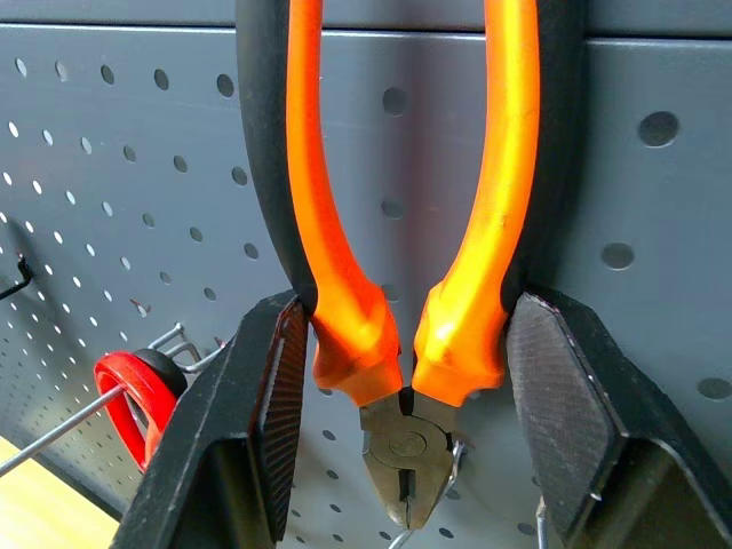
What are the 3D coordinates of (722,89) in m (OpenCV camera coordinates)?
(0.059, -0.030, 0.073)

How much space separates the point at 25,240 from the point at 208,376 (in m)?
0.20

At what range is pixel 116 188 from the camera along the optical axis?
6.34 inches

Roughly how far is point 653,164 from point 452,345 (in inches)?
1.96

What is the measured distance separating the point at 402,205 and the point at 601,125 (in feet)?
0.15

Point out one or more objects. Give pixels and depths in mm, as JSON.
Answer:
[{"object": "pliers", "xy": [483, 235], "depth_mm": 78}]

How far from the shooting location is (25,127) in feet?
0.56

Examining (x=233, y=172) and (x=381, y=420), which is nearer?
(x=381, y=420)

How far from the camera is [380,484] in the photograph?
11.5 centimetres

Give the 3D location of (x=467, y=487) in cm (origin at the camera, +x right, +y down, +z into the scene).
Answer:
(3.6, 7.2, 15.1)

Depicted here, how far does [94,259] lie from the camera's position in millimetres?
194

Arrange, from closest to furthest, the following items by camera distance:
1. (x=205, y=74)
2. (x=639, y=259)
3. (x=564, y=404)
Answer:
1. (x=564, y=404)
2. (x=639, y=259)
3. (x=205, y=74)

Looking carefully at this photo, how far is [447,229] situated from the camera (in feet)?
0.34

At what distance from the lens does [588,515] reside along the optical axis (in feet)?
0.21

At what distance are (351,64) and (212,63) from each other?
0.04 m

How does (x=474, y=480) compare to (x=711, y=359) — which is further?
(x=474, y=480)

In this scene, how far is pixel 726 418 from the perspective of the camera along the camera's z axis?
0.325ft

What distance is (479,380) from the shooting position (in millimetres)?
92
